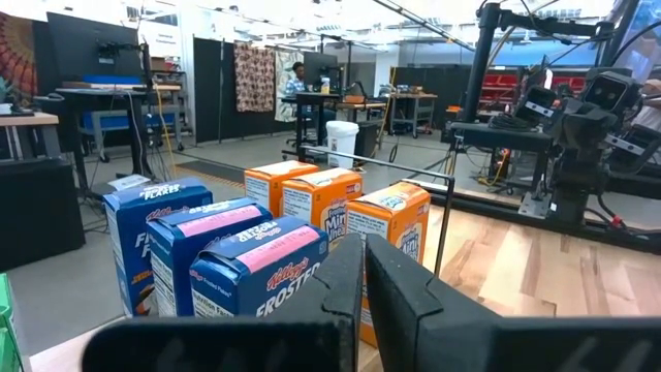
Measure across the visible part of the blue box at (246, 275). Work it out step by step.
Actual size: about 8.4 cm
Endpoints: (192, 298), (328, 243)
Size in pixels = sqrt((328 - 192)^2 + (298 - 243)^2) = 147 px
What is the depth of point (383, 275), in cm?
8.0
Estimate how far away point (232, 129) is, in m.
5.679
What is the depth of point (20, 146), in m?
2.453
